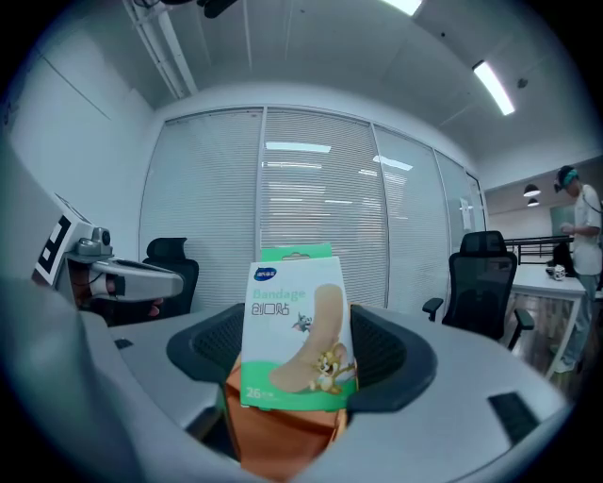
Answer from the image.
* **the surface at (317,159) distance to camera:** 1099 millimeters
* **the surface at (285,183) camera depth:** 1050 millimeters
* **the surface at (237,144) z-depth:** 1016 millimeters
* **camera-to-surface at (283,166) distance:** 1054 millimeters
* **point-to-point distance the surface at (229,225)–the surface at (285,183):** 531 millimeters
